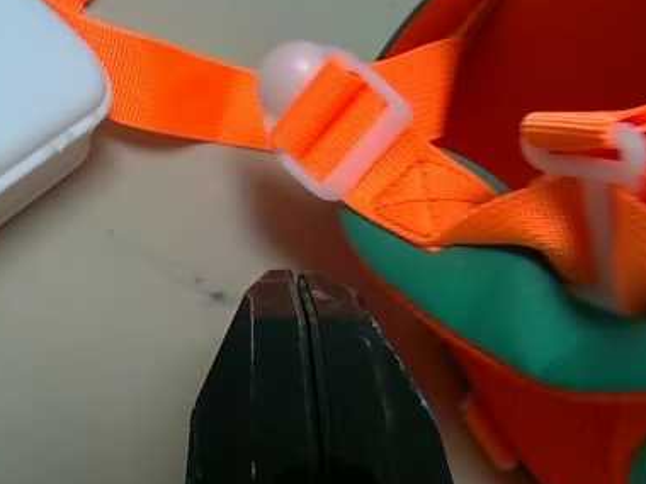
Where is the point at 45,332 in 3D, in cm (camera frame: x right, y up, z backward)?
(-6.4, -2.1, -14.8)

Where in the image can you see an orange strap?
(164, 87)

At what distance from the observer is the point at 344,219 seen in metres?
0.166

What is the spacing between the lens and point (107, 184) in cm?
17.8

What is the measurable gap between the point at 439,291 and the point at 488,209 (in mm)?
20

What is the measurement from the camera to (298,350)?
9.3 centimetres

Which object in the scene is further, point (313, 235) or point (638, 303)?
point (313, 235)

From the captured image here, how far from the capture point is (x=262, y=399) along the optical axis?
0.281 feet

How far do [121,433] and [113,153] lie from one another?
0.259 feet

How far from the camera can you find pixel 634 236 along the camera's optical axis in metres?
0.121

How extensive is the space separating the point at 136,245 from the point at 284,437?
10.4 centimetres

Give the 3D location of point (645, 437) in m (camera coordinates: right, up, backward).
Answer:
(0.065, -0.040, -0.144)

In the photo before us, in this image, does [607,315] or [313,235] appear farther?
[313,235]

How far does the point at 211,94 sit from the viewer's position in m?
0.206

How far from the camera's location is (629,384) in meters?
0.119

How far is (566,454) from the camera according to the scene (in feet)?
0.630

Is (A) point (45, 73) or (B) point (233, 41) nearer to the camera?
(A) point (45, 73)
